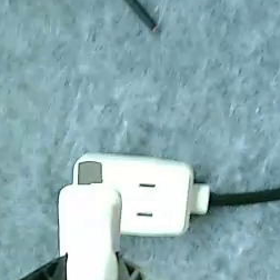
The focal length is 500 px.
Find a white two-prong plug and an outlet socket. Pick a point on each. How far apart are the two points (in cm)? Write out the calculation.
White two-prong plug: pixel (88, 240), depth ≈ 12.4 cm
Outlet socket: pixel (149, 197), depth ≈ 20.4 cm
Difference across the image ≈ 2.5 cm
Depth difference = 20.4 - 12.4 = 8.0 cm
Distance = √(difference across the image² + depth difference²) = √(2.5² + 8.0²) = 8.4 cm
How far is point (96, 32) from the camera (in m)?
0.213
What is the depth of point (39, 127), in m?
0.229
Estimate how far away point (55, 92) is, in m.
0.223
